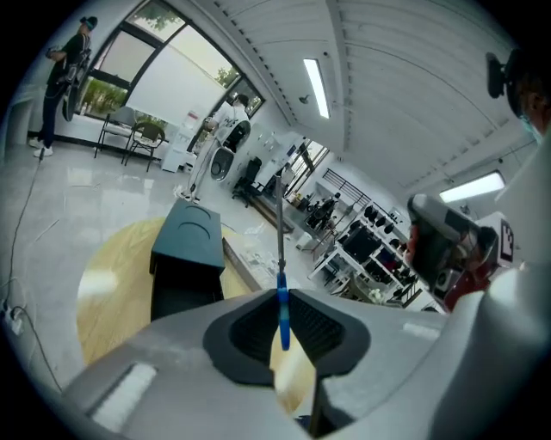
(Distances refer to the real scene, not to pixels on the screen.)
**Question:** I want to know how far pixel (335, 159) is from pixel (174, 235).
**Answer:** 549.2cm

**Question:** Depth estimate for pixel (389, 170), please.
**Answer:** 233.5cm

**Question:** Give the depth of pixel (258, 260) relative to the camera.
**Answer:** 40.6cm

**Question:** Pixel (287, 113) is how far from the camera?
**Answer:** 297.0cm

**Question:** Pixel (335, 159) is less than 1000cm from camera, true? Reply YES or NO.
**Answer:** YES

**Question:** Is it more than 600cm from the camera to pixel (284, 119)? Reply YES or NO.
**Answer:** NO

